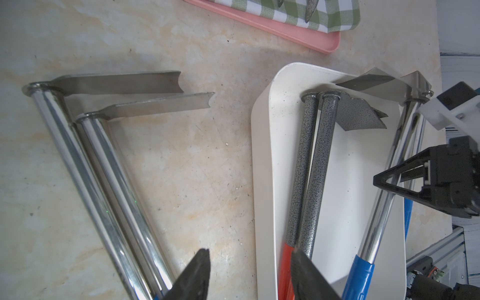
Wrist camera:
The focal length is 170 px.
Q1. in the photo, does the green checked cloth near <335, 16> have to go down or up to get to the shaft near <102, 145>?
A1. down

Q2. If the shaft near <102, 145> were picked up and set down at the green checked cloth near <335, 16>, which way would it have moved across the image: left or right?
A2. right

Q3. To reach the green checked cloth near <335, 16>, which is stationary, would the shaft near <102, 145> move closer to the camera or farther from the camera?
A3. farther

